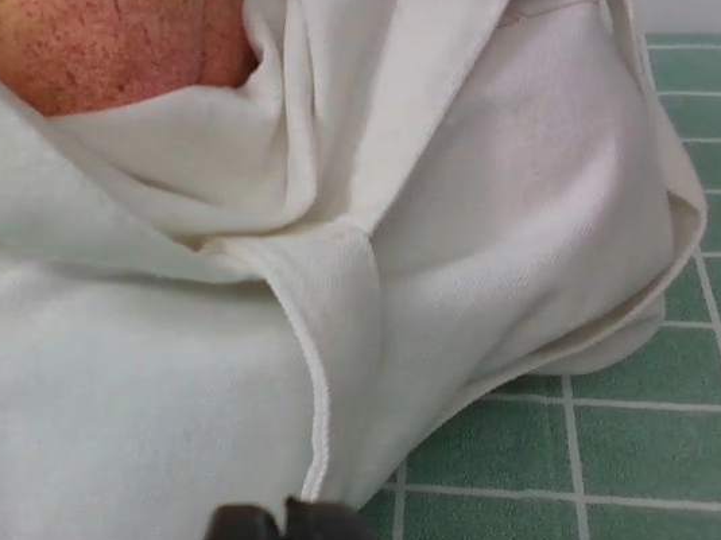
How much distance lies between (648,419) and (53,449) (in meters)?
0.21

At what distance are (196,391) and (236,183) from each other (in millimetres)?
49

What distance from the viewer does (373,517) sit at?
1.113 ft

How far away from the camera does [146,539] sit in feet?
0.76

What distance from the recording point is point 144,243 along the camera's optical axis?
225mm

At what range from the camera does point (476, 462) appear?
1.181 feet

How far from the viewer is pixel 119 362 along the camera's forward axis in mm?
230

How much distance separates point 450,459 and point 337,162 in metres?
0.13

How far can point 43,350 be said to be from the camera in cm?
22.9

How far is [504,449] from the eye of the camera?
365 mm

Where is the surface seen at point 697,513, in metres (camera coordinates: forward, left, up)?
(0.349, -0.091, -0.067)

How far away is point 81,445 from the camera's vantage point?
0.751 feet

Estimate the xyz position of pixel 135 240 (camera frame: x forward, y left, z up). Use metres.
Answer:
(0.224, 0.042, 0.006)

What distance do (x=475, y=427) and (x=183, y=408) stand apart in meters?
0.16

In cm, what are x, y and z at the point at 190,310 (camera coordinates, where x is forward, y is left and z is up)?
(23.7, 3.3, -0.8)

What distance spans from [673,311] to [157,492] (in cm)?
24.1

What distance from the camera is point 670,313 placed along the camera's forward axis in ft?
1.39
